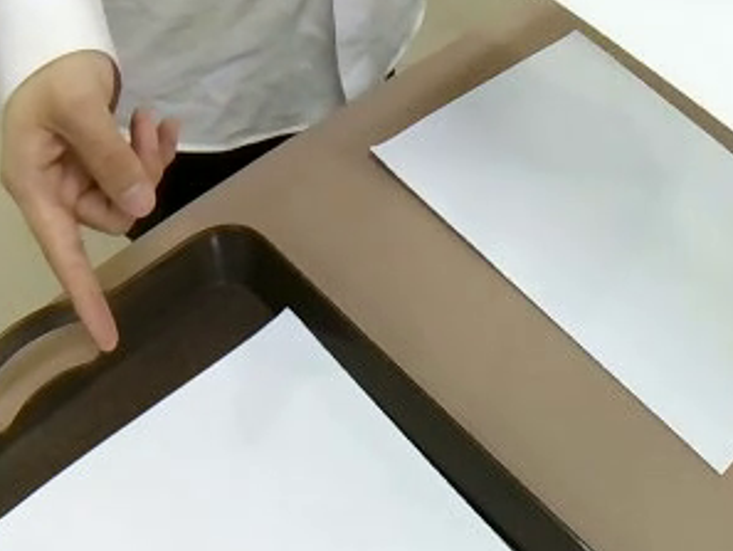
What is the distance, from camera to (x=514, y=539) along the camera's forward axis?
1.417 ft

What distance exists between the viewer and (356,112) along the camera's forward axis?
593 mm

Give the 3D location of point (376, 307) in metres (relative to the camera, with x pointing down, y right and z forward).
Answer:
(0.018, 0.005, 0.511)

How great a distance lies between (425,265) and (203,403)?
155 mm

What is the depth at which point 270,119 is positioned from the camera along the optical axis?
736mm

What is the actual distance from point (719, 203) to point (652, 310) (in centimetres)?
11.0

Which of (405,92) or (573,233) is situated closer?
(573,233)

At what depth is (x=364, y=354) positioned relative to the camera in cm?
46.7

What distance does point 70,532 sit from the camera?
1.383 feet

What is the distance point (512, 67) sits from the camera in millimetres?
629

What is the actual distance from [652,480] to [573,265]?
0.471 feet

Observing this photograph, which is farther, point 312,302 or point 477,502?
point 312,302

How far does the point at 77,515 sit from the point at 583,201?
0.360 meters

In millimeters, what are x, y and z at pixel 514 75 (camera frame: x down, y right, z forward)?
(-145, 102, 626)

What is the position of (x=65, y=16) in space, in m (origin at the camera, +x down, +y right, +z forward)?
(-0.124, -0.146, 0.400)

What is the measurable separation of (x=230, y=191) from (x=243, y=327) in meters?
0.099

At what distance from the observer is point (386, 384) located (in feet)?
1.517

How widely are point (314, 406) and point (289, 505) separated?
5.6 centimetres

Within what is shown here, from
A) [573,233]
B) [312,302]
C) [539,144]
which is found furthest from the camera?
[539,144]

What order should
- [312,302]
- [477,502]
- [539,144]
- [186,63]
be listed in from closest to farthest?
[477,502] < [312,302] < [539,144] < [186,63]

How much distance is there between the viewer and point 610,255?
0.543 m

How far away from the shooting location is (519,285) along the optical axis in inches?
20.70

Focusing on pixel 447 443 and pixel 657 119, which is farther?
pixel 657 119
